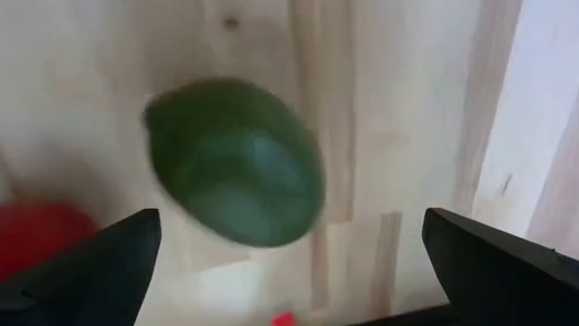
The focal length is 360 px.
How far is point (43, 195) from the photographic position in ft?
0.506

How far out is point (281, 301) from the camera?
222 mm

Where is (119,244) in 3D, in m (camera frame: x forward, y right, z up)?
(0.079, -0.039, -0.019)

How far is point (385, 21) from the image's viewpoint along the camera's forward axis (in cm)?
14.9

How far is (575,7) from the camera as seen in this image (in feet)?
0.538

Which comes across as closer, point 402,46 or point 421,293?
point 402,46

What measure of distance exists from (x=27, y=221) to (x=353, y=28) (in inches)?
5.70

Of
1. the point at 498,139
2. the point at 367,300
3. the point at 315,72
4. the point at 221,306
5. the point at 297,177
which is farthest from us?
the point at 367,300

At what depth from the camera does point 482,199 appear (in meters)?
0.213

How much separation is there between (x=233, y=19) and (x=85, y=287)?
107 millimetres

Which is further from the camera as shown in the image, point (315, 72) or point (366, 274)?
point (366, 274)

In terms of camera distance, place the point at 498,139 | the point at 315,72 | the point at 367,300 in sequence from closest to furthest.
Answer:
the point at 315,72 → the point at 498,139 → the point at 367,300

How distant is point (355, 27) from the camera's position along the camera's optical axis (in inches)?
5.82

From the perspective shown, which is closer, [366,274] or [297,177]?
[297,177]

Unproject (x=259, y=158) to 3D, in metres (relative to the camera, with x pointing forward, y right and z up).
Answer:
(0.114, -0.010, 0.001)

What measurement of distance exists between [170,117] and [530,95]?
171mm

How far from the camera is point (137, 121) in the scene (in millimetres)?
147

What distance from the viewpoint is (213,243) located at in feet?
0.619

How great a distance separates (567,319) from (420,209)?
143 millimetres

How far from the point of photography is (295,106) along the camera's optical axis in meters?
0.159

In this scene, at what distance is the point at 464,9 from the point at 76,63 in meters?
0.157

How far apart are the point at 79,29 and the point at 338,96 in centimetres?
10.6

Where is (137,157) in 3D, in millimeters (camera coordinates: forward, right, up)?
(156, -67, 2)
